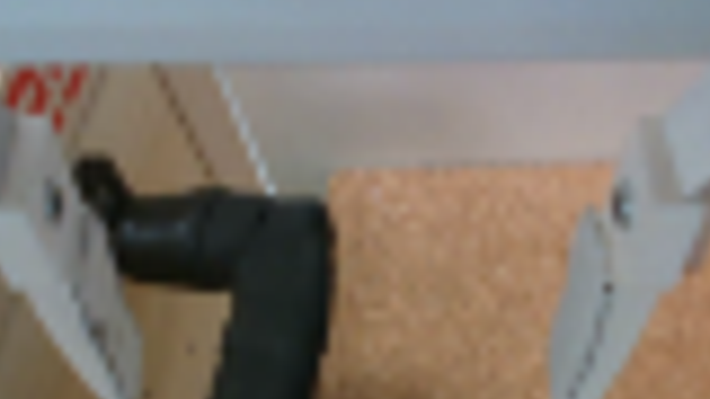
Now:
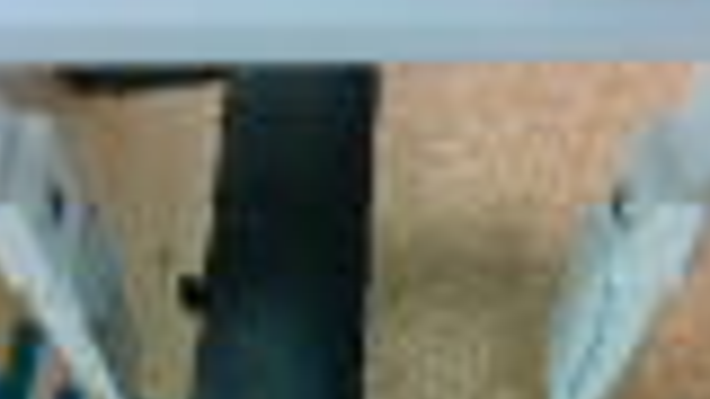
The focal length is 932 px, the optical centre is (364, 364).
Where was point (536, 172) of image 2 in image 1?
[442, 353]
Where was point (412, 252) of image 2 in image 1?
[338, 398]
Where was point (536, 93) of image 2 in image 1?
[453, 288]
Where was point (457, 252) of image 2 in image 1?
out of view
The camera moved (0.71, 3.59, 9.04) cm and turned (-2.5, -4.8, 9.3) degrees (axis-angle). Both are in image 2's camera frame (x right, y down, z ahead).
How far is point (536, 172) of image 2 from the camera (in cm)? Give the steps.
Match in image 1: (442, 353)
Lens distortion: small
Corrected for the turn = (442, 353) rotated by (2.5, 4.8, -9.3) degrees = (515, 293)
Disparity in y = 293 - 172 = 121 px
Pixels from centre = 293 - 364 = -71 px
Depth = (focal length * move down - pixels from centre * move ahead) / disparity = (932 * 3.59 - (-71) * 9.04) / 121 = (3345.88 - (-641.84)) / 121 = 3987.72 / 121 = 33.0 cm
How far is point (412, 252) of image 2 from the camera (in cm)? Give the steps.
Match in image 1: (338, 398)
Lens distortion: small
Corrected for the turn = (338, 398) rotated by (2.5, 4.8, -9.3) degrees = (418, 355)
Disparity in y = 355 - 252 = 103 px
Pixels from centre = 355 - 364 = -9 px
Depth = (focal length * move down - pixels from centre * move ahead) / disparity = (932 * 3.59 - (-9) * 9.04) / 103 = (3345.88 - (-81.36)) / 103 = 3427.24 / 103 = 33.3 cm
